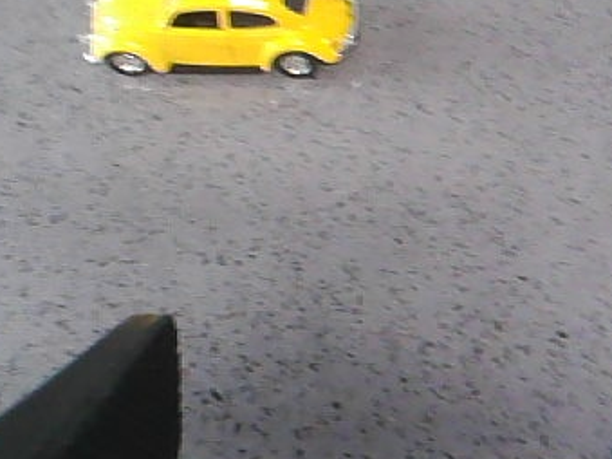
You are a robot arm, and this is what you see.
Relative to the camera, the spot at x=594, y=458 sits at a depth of 27.6 centimeters.
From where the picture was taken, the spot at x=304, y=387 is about 29.9 centimeters away.
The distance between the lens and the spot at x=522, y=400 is 28.8 centimeters.
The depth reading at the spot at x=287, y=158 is 34.6 centimeters.
